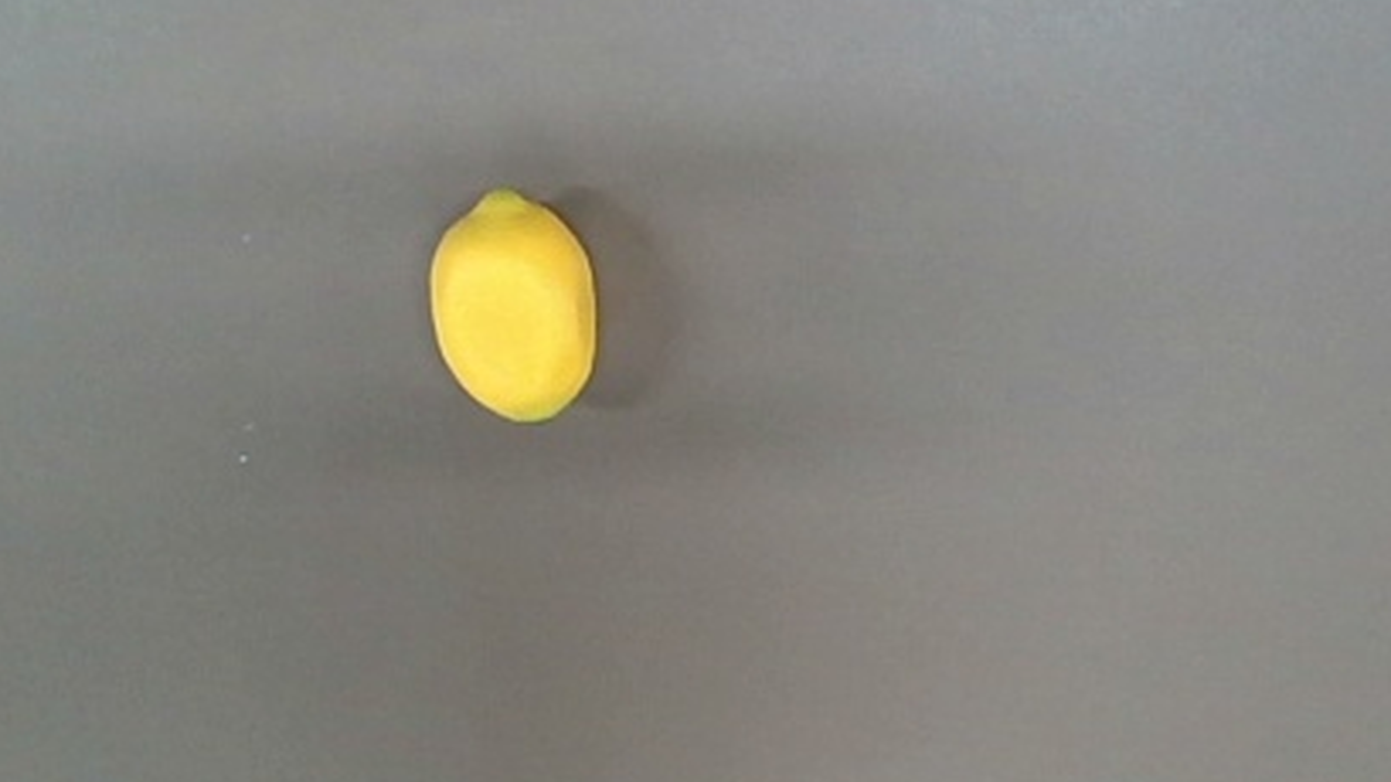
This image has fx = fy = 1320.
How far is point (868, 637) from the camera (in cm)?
58.6
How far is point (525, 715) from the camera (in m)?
0.61
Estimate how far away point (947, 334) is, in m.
0.55
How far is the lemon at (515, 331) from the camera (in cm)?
51.2
